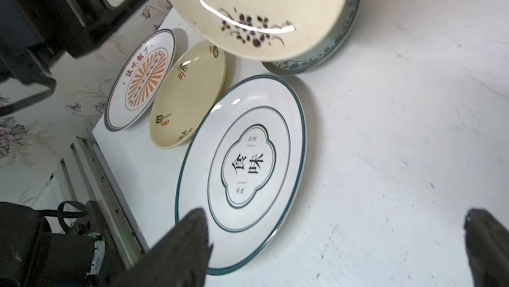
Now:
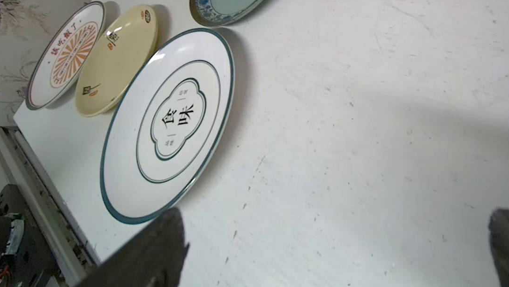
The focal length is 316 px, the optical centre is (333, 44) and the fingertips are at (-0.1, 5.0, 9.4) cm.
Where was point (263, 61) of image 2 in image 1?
[333, 118]
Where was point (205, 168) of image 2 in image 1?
[280, 228]
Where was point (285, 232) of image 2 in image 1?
out of view
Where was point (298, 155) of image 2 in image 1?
[374, 232]
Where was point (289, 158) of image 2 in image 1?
[364, 233]
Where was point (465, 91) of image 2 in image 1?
out of view
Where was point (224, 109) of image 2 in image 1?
[297, 166]
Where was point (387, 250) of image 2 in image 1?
out of view
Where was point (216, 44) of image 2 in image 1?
[285, 94]
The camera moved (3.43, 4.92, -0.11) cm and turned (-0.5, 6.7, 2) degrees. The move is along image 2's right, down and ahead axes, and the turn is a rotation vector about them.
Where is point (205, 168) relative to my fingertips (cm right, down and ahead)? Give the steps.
Same point in image 1: (280, 228)
Lens distortion: small
Corrected for the turn = (280, 228) rotated by (0.5, -6.7, -2) degrees = (248, 231)
Shift in y = 231 - 168 = 63 px
Pixels from centre = 231 - 44 = 187 px
Depth = (focal length * move down - pixels from centre * move ahead) / shift = (316 * 4.92 - 187 * (-0.11)) / 63 = (1554.72 - (-20.57)) / 63 = 1575.29 / 63 = 25.0 cm
Right of the camera ~ -10.2 cm
Down from the camera ~ 9.2 cm
From the fingertips = (right, down, depth) - fingertips = (-10.2, 9.2, 25.0) - (-0.1, 5.0, 9.4) = (-10.1, 4.2, 15.6) cm
Between the fingers? no
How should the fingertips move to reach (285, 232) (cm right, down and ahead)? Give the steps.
Same point in image 1: out of view, so can't triangulate
Depth by eye ~ 21.7 cm
Right of the camera ~ -3.3 cm
Down from the camera ~ 12.1 cm
From the fingertips = (right, down, depth) - fingertips = (-3.3, 12.1, 21.7) - (-0.1, 5.0, 9.4) = (-3.2, 7.1, 12.3) cm
Between the fingers? no
